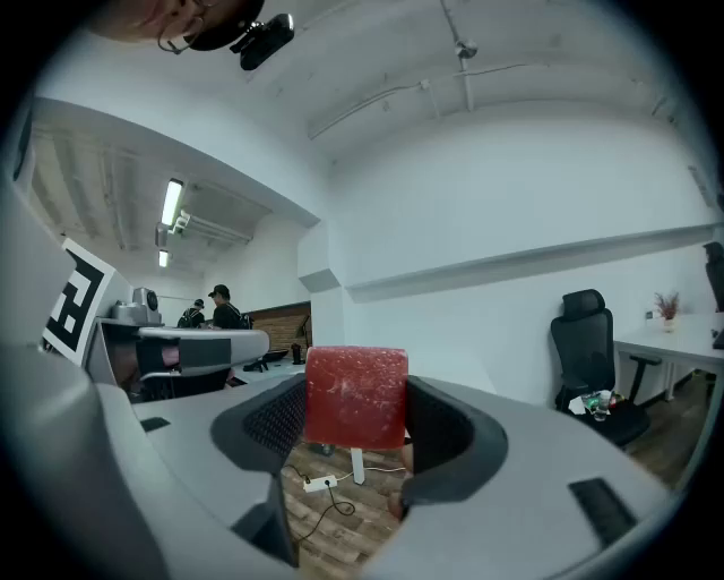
Input: Between the spot at pixel (413, 156) and the spot at pixel (493, 238), which is nearer the lens? Use a full sentence.
Output: Of the spot at pixel (413, 156) and the spot at pixel (493, 238), the one nearer the lens is the spot at pixel (493, 238).
Input: The spot at pixel (335, 169) is how far from the camera (meters)? No need to be exact. Use a full sentence.
Output: The spot at pixel (335, 169) has a depth from the camera of 1.8 m.
Input: What's the depth of the spot at pixel (455, 352) in this frame (meters)? No need to be exact. Use a full sentence.
Output: Relative to the camera, the spot at pixel (455, 352) sits at a depth of 1.1 m.
Input: Range to the spot at pixel (276, 214) (meters)? No need to be exact. Use a full sentence.
Output: The z-distance from the camera to the spot at pixel (276, 214) is 2.4 m.
Input: What depth would a depth sensor at the camera report for the spot at pixel (302, 258) (meters)? No need to be exact. Tell me briefly.
Output: The spot at pixel (302, 258) sits 1.6 m from the camera.
Input: Where along the depth axis is the spot at pixel (416, 175), counting from the camera (meters)? No need to be exact. Use a full sentence.
Output: The spot at pixel (416, 175) has a depth from the camera of 1.3 m.
